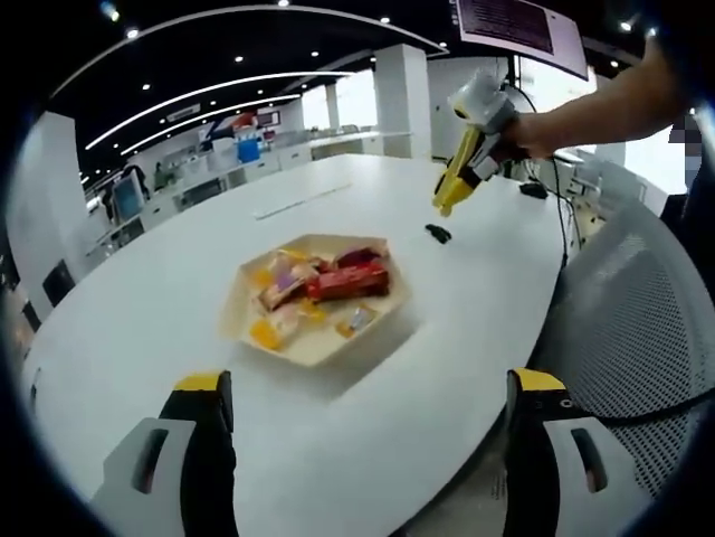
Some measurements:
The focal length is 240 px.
From the camera's viewpoint, the farther of the spot at (447, 187) and the spot at (277, 236) is the spot at (277, 236).
Relative to the camera, the spot at (293, 335) sits at a depth of 21.2 cm.
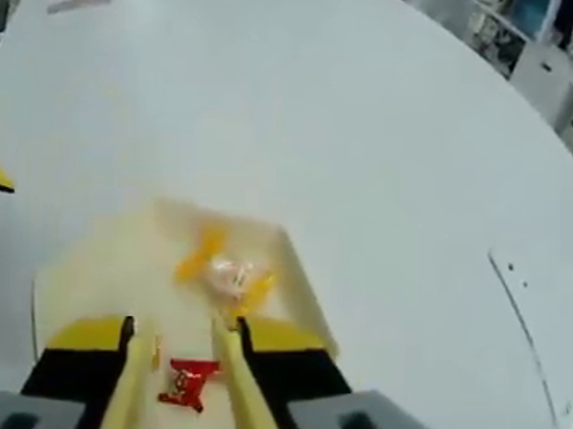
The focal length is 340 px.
From the camera's viewpoint, the farther of the spot at (86, 10) and the spot at (238, 121) is the spot at (86, 10).
Relative to the camera, the spot at (173, 368) sits at a depth of 20.4 cm.
